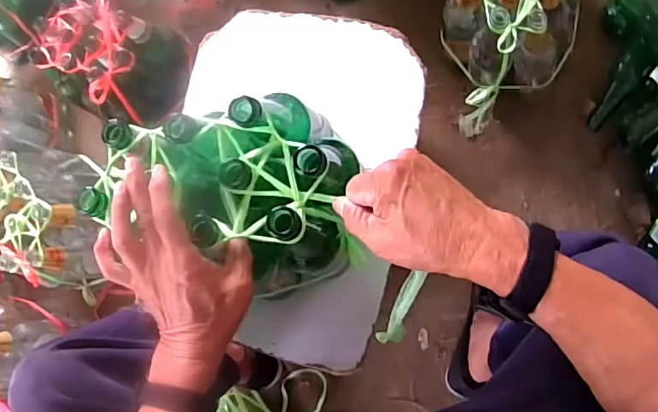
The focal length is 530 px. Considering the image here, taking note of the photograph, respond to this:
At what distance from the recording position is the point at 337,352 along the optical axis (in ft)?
2.13

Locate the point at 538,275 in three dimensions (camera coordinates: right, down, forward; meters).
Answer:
(0.142, 0.046, 0.329)

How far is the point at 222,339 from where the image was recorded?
16.45 inches

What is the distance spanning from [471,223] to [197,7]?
0.74 meters

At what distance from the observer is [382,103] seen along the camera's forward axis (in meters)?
0.68

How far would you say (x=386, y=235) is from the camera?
0.37 metres

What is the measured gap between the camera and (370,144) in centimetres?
67.4

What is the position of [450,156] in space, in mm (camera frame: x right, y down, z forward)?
(210, -81, 883)

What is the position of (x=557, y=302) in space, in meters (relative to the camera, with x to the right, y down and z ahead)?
(0.157, 0.063, 0.326)

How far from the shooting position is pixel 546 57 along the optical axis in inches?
28.26

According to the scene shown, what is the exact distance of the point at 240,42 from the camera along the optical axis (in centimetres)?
71.7

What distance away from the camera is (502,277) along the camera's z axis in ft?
1.12

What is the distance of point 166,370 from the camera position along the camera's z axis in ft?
1.36
